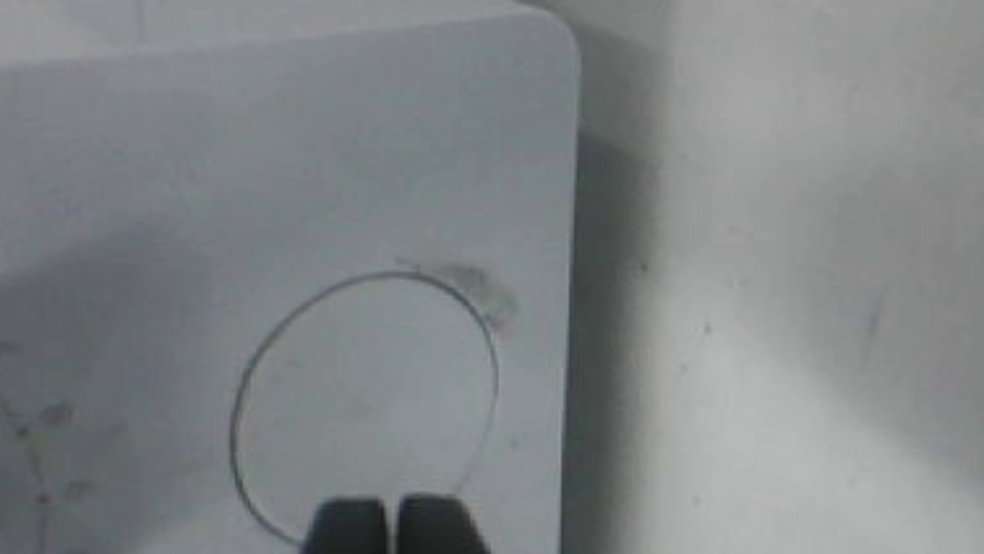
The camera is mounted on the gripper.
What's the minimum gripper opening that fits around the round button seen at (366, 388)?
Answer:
3.4 centimeters.
